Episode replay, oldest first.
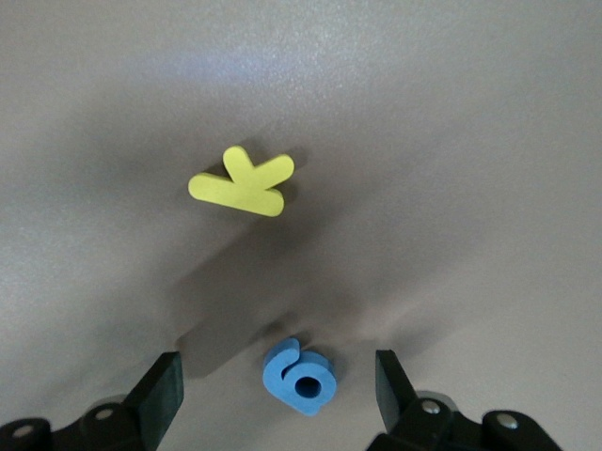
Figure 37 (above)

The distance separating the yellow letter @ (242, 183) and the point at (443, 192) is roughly 75 millimeters.
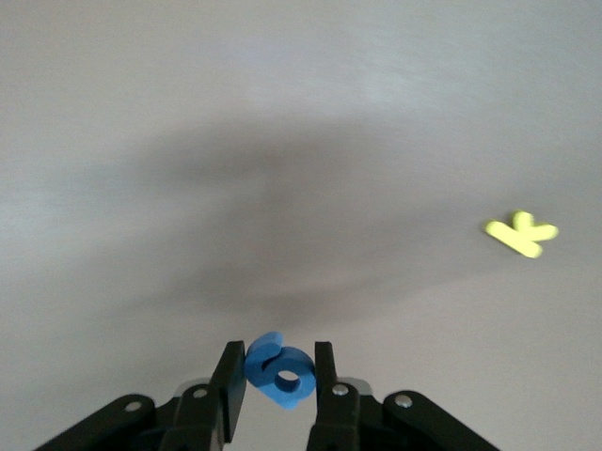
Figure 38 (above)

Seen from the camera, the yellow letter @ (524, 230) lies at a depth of 204 millimeters.
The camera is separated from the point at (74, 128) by 207 millimeters.
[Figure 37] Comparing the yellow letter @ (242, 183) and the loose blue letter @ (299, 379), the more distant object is the loose blue letter.
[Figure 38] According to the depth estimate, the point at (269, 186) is 211 millimeters from the camera.
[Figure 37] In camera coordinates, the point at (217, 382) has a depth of 153 millimeters.
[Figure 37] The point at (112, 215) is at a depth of 131 millimeters.
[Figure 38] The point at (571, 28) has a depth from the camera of 183 millimeters.
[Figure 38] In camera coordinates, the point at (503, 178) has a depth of 203 millimeters.
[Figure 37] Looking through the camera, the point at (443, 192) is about 138 millimeters away.
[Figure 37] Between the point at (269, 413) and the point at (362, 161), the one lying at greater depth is the point at (269, 413).
